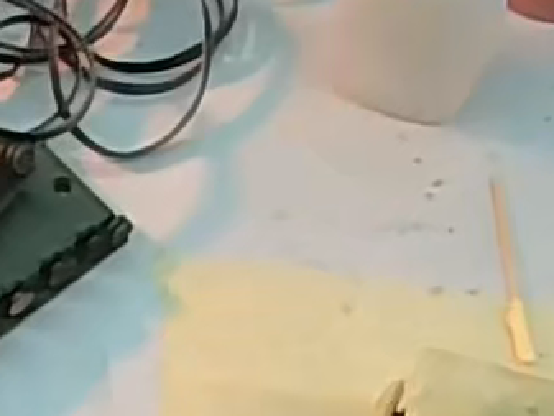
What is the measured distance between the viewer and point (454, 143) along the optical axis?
356 millimetres

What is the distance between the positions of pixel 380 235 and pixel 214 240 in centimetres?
4.8

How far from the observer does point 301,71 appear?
0.36 meters

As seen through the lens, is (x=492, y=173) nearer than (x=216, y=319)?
No

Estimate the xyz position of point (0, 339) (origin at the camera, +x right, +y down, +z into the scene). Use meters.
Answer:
(-0.075, 0.036, 0.304)

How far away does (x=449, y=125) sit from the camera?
1.176 feet

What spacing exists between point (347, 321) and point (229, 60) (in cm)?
9.3

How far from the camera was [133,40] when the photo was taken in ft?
1.18

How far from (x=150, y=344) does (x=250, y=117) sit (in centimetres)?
8.0

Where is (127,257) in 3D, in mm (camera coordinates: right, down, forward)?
(-42, 14, 322)

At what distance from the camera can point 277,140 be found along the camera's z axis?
34.4 centimetres

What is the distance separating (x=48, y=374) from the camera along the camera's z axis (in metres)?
0.30

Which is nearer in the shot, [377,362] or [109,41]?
[377,362]

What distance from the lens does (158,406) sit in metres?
0.30

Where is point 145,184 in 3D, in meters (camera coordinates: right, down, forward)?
(-0.039, -0.007, 0.332)

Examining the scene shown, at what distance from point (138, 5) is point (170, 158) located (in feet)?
0.20

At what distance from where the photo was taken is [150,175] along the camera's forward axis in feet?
1.10

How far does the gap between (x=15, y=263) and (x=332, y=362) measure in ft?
0.29

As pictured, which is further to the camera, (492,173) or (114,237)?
(492,173)

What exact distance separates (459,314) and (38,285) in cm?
11.6

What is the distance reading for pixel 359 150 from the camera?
349 mm
